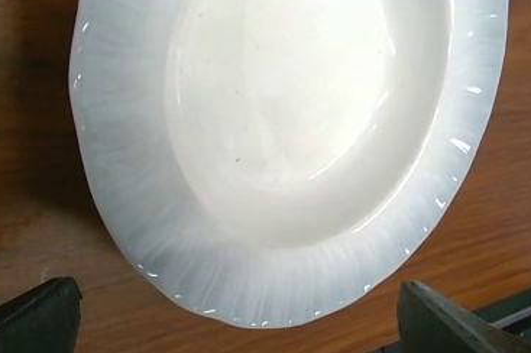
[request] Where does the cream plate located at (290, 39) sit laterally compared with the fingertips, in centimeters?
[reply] right 1.7 cm
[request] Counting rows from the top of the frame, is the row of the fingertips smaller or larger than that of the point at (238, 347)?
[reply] smaller
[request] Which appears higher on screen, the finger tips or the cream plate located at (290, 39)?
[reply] the cream plate located at (290, 39)
